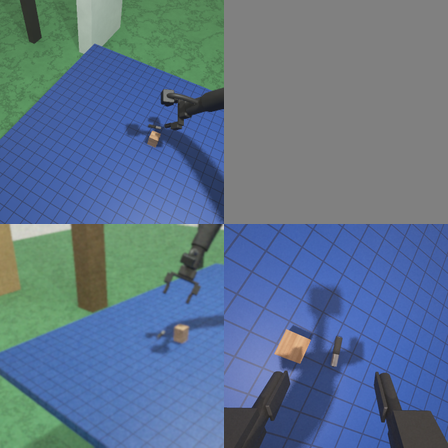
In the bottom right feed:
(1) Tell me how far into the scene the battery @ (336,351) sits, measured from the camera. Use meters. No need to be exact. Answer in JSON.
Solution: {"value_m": 0.23}
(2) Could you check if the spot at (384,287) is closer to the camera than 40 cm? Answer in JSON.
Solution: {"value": true}
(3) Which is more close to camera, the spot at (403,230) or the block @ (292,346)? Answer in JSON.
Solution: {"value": "block @ (292,346)"}
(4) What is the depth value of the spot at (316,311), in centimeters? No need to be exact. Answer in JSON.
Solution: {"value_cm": 23}
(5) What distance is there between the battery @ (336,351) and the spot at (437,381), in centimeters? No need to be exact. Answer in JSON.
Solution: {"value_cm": 22}
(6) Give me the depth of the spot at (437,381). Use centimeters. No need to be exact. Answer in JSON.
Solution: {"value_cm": 29}
